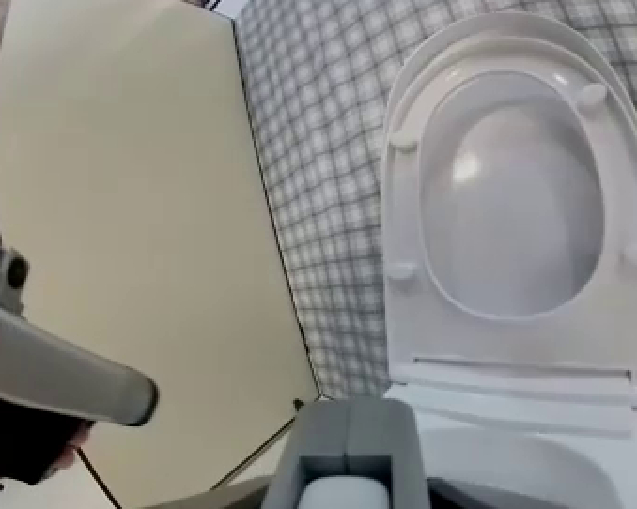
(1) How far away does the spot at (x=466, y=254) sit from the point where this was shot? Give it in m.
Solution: 0.391 metres from the camera.
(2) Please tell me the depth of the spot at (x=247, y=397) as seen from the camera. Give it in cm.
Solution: 93.3 centimetres from the camera.
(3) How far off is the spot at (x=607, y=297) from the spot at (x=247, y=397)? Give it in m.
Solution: Looks like 1.041 metres.
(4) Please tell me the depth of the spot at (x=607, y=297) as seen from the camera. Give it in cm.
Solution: It's about 22.2 centimetres away.
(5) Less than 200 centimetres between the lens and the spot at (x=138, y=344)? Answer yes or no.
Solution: yes
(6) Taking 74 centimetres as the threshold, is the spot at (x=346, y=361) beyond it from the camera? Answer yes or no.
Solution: yes
